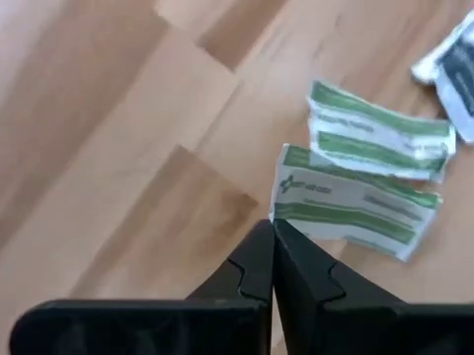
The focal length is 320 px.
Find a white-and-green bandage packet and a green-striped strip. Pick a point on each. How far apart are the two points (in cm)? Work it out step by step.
White-and-green bandage packet: pixel (339, 203), depth ≈ 13.5 cm
Green-striped strip: pixel (339, 100), depth ≈ 14.0 cm
Gap across the image ≈ 4.5 cm
Depth gap = 14.0 - 13.5 = 0.5 cm
Straight-line distance = sqrt(gap across the image^2 + depth gap^2) = sqrt(4.5^2 + 0.5^2) = 4.5 cm
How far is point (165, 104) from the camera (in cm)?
13.6
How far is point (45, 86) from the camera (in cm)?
13.0
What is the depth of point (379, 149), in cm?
13.8
